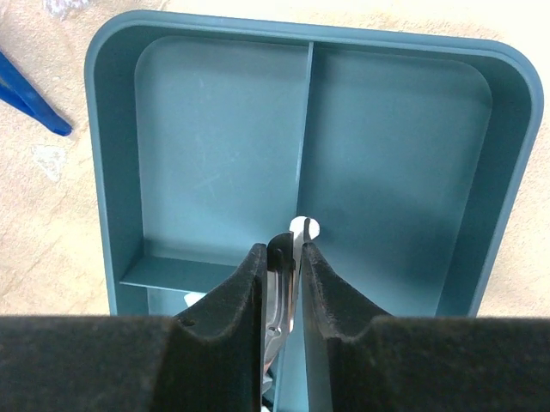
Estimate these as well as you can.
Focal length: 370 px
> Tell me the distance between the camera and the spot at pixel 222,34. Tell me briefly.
That's 13.2 cm.
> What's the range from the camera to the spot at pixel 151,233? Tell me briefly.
18.2 cm or so.
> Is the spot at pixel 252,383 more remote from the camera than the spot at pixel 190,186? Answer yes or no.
no
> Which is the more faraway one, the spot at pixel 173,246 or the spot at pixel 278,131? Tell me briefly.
The spot at pixel 173,246, by depth.
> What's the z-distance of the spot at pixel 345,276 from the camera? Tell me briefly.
Estimated at 17.7 cm.
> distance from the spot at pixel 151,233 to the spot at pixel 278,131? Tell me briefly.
It comes to 7.9 cm.
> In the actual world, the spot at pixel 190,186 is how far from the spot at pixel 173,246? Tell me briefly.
About 3.3 cm.
